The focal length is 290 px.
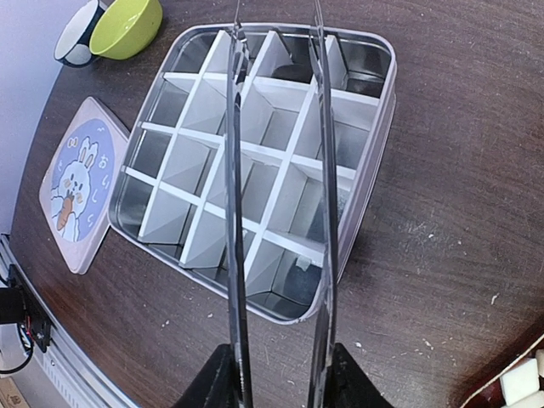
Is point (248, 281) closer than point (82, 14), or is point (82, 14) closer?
point (248, 281)

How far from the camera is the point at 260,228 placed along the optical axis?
0.16 meters

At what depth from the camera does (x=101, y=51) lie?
27.1 centimetres

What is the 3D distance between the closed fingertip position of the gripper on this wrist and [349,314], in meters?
0.11

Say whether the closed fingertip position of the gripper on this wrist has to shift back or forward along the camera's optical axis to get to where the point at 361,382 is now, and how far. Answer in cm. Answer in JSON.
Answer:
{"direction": "back", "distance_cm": 2.8}

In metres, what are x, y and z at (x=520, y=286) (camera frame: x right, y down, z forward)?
(0.170, 0.060, 0.145)

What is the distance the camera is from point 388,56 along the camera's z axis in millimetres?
155

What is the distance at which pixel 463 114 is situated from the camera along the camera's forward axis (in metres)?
0.18

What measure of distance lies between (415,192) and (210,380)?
172mm

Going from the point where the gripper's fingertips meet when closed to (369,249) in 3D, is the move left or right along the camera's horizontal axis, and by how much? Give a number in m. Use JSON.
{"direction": "right", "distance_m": 0.062}

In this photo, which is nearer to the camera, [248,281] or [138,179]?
[248,281]

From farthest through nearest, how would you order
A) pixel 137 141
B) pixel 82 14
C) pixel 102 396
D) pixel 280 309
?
pixel 82 14 → pixel 102 396 → pixel 137 141 → pixel 280 309

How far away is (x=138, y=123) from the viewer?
0.21 m

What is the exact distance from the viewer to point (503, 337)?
0.14 meters

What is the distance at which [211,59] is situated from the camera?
0.657 ft

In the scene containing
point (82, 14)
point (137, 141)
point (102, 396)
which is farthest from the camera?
point (82, 14)

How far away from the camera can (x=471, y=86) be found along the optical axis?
6.94 inches

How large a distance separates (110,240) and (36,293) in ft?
0.81

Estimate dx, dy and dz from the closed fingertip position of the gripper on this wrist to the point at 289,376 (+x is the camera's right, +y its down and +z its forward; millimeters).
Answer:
(8, 79, 101)

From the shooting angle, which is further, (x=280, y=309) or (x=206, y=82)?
(x=206, y=82)

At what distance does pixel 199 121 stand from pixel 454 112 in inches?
7.59

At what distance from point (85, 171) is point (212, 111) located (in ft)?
0.71

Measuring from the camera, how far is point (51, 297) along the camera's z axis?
1.050 ft

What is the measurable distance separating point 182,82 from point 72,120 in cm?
25.2

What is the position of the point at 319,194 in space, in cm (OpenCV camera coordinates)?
(3.0, -0.5, 19.9)

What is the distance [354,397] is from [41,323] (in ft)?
1.54

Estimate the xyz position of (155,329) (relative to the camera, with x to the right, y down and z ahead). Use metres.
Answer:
(-0.115, 0.123, 0.242)
